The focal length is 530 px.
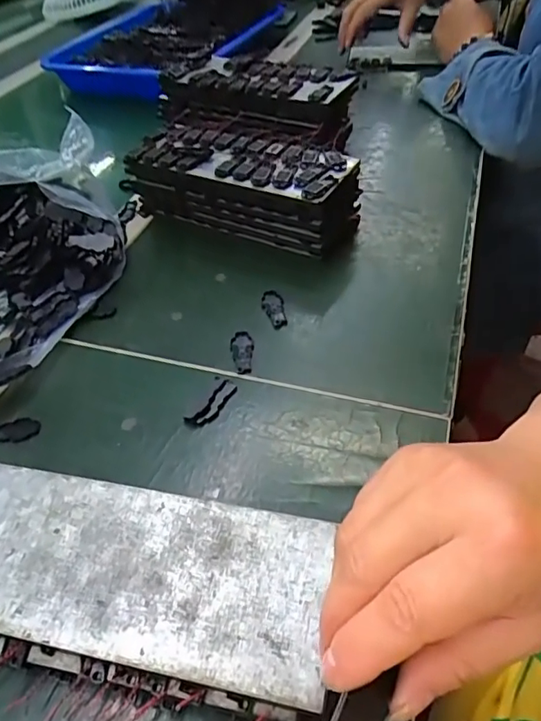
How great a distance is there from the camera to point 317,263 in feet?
1.455

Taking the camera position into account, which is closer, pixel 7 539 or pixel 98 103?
pixel 7 539

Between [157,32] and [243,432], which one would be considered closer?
[243,432]

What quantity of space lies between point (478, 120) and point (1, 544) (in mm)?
587

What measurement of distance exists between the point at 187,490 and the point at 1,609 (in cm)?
10.7

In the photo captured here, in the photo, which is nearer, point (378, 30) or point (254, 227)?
point (254, 227)

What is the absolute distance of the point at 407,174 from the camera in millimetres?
554

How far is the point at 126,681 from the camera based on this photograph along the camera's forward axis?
0.224m

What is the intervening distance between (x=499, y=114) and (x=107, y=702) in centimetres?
60.2

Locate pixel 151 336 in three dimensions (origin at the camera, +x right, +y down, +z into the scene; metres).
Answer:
(-0.090, -0.018, 0.404)

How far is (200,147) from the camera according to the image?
48.5 centimetres

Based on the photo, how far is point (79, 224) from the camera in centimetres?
46.1

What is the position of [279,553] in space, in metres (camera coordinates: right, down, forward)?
(0.004, 0.090, 0.249)

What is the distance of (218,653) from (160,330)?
24.6cm

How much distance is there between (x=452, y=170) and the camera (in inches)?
21.48

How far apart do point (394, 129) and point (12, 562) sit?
60.3 centimetres

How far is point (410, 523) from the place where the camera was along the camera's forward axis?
0.577ft

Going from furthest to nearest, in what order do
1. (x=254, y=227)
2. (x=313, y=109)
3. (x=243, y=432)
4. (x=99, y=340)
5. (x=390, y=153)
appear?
(x=390, y=153) > (x=313, y=109) > (x=254, y=227) > (x=99, y=340) > (x=243, y=432)

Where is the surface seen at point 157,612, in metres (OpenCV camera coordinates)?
(-0.050, 0.111, 0.233)

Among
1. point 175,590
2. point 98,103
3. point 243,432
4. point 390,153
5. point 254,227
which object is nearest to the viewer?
point 175,590

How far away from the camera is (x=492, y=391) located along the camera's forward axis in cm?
115.0

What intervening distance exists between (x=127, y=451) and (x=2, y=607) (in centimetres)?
11.1

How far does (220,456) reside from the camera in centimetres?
32.2
